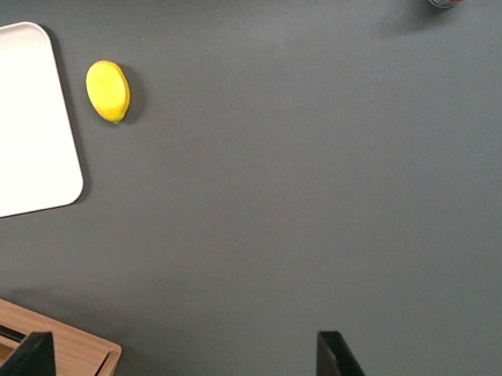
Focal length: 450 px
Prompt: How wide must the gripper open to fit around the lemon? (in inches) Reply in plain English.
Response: The lemon: about 2.2 inches.

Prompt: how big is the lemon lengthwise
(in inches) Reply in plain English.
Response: My estimate is 3.4 inches.

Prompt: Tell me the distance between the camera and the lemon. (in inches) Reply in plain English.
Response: It's roughly 24.1 inches from the lens.

